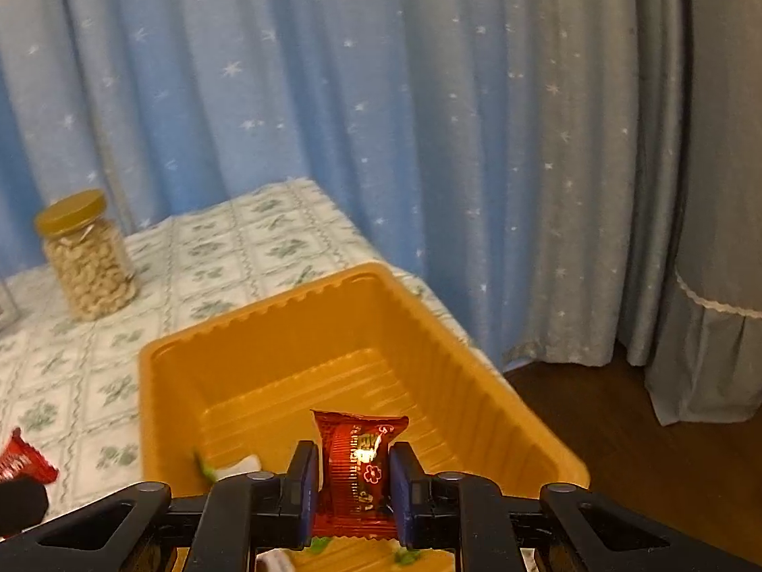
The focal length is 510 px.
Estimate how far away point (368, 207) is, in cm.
99.5
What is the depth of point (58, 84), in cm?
62.6
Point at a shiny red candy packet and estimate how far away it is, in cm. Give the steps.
Location: (358, 466)
Edges: (356, 537), (361, 415)
Size in pixels = √((361 - 356)² + (537 - 415)²) = 122 px
Actual size ≈ 3.5 cm
Depth = focal length · actual size / size in pixels = 510 · 3.5 / 122 = 14.6 cm
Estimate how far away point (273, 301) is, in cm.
40.0
